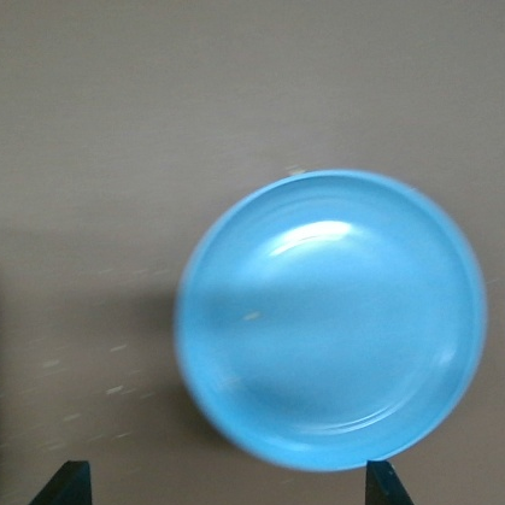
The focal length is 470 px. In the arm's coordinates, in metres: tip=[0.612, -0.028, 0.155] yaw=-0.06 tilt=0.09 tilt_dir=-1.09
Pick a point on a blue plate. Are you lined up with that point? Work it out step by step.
Blue plate: at (332, 310)
Spot straight below the gripper: (234, 348)
Offset right in the picture ≈ 0.068 m
Offset up in the picture ≈ 0.023 m
Picture right, in the arm's axes = (cos(yaw), sin(yaw)) = (cos(-0.06), sin(-0.06)) = (0.998, -0.060)
Picture up, in the arm's axes = (-sin(yaw), cos(yaw)) = (0.060, 0.998)
Move = offset right · picture right + offset up · picture up = 0.068 · (0.998, -0.060) + 0.023 · (0.060, 0.998) = (0.069, 0.019) m
Target = tip + move = (0.612, -0.028) + (0.069, 0.019) = (0.681, -0.009) m
Distance to move = √(0.069² + 0.019²) = 0.072 m
Lined up (within 0.02 m)? 0.072 ≥ 0.02, so no
